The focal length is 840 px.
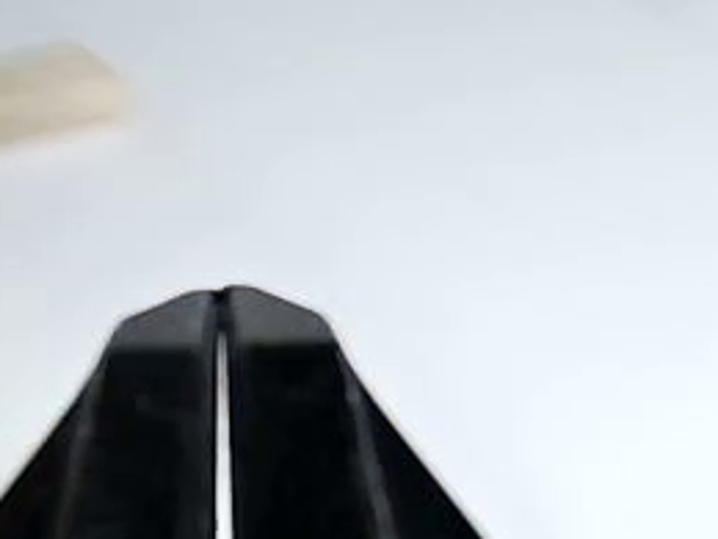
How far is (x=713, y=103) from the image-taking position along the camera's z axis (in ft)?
1.406

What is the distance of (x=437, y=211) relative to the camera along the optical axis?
1.078ft

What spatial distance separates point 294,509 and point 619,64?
1.359ft

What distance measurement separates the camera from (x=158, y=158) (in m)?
0.315

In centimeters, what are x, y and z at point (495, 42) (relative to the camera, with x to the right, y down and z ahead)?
(6.5, -11.1, 43.5)

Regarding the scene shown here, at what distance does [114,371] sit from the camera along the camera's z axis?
0.248ft

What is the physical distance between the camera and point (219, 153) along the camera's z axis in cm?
32.6

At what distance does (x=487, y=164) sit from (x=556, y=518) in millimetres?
160

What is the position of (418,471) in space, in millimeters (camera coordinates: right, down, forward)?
(5, 16, 70)

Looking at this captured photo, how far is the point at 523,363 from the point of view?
28.0 centimetres

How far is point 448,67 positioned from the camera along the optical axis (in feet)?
1.338

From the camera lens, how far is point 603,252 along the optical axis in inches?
12.98

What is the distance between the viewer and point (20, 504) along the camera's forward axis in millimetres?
63

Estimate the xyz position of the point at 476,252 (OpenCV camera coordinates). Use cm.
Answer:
(4.1, -0.6, 31.5)
